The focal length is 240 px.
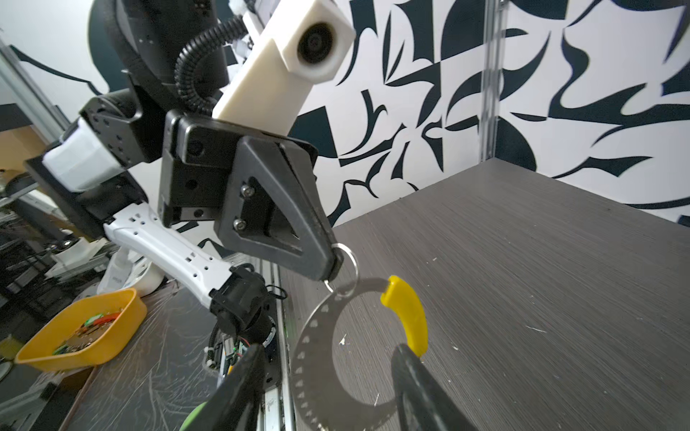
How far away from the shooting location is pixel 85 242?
3.236 feet

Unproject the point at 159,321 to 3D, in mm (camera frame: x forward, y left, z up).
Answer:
(594, 415, -238)

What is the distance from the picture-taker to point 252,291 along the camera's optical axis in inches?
15.75

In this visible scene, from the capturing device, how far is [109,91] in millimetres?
500

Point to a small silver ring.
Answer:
(348,256)

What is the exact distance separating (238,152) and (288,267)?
0.210 feet

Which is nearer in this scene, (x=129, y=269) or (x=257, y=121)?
(x=257, y=121)

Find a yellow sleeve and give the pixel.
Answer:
(407, 313)

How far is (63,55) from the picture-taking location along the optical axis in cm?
46.1

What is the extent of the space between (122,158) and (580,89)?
2.635 ft

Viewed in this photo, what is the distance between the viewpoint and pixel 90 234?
1.229ft

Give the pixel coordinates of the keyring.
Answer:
(357, 276)

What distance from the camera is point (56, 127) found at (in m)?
0.49

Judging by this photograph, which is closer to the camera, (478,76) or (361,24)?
(361,24)

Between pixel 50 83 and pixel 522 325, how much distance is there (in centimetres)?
93.2

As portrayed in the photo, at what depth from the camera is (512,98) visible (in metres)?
0.66

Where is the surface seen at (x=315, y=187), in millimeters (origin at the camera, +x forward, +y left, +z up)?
(140, 8, 16)

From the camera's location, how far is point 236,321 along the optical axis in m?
0.38

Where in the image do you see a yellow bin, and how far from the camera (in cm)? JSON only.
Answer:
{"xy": [82, 328], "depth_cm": 62.8}

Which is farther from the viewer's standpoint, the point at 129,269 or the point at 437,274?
the point at 129,269

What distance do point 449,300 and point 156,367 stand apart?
585 mm
